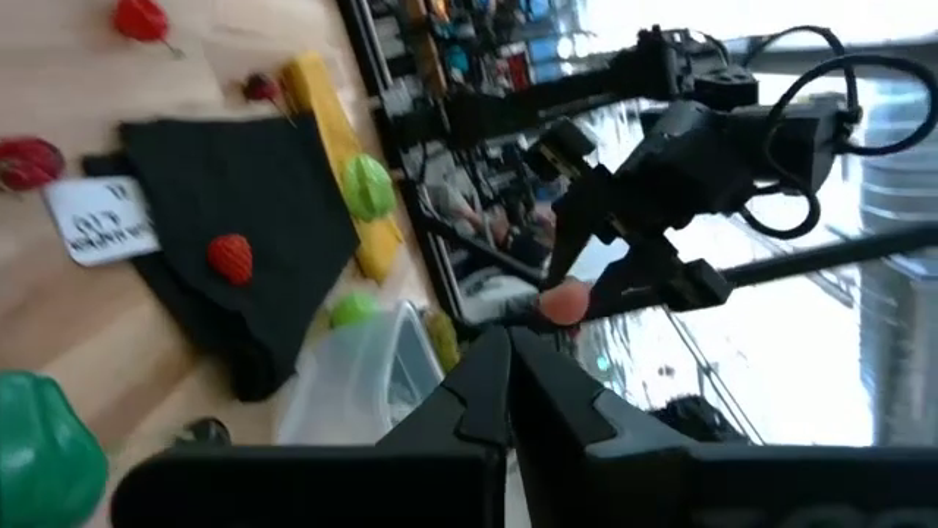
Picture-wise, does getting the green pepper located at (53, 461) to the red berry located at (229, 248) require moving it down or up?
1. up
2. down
1
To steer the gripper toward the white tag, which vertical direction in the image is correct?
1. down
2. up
2
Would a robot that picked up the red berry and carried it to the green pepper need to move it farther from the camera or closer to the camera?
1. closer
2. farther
1
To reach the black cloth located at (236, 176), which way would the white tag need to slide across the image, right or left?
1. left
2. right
2
